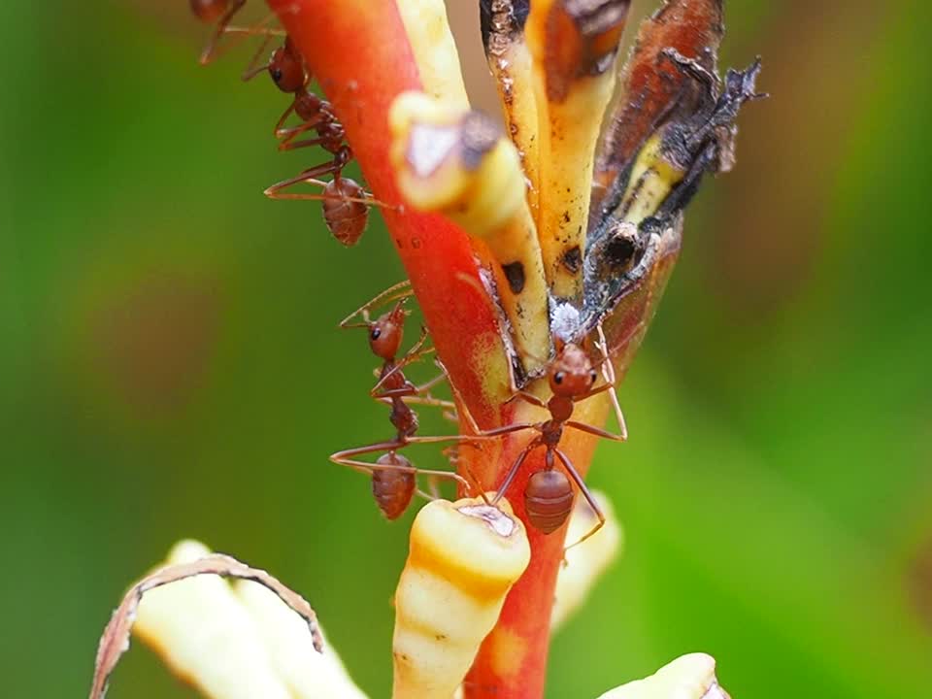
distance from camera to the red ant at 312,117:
9.6 cm
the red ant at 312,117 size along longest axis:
1.1 cm
